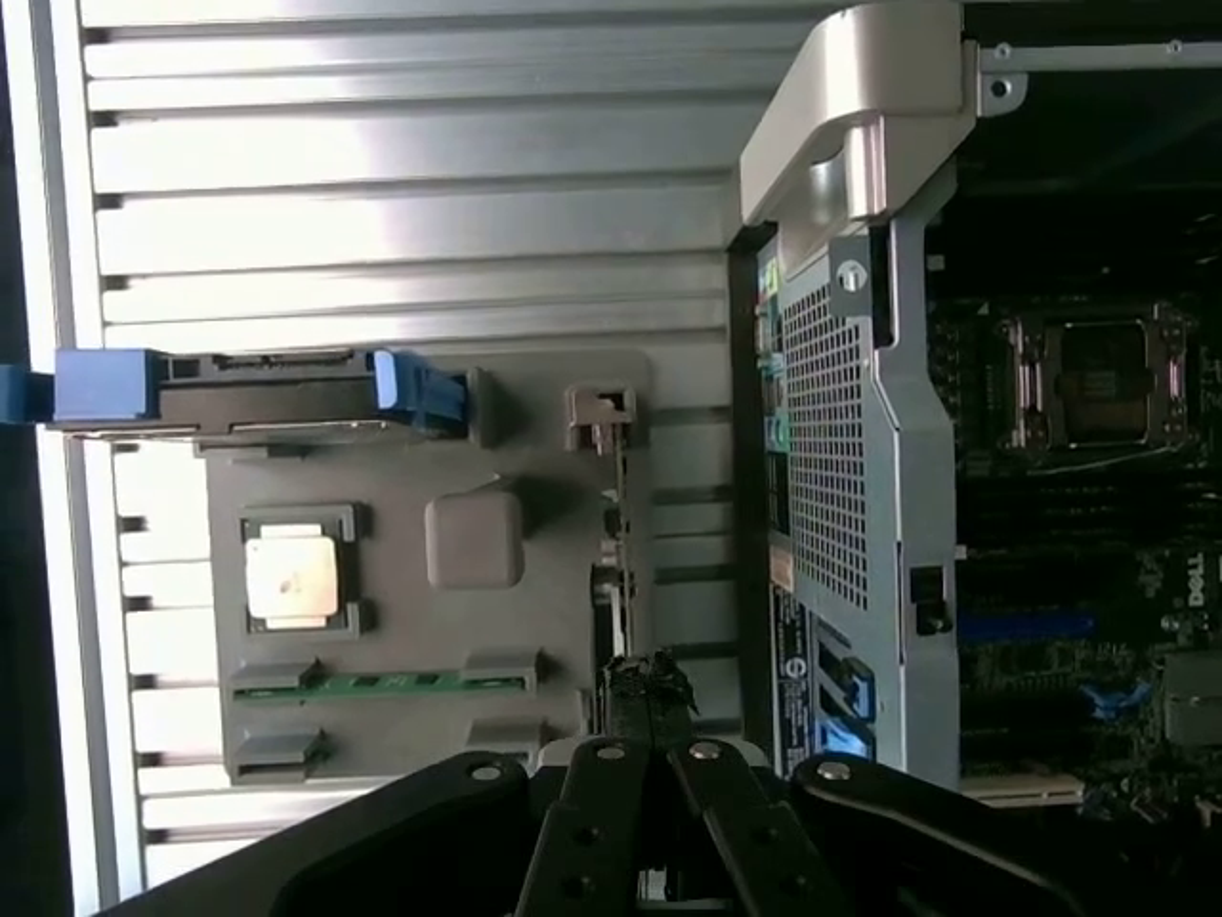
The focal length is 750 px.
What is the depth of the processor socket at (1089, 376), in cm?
37.5
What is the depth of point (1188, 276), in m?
0.363
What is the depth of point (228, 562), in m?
0.368
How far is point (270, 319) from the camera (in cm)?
37.2
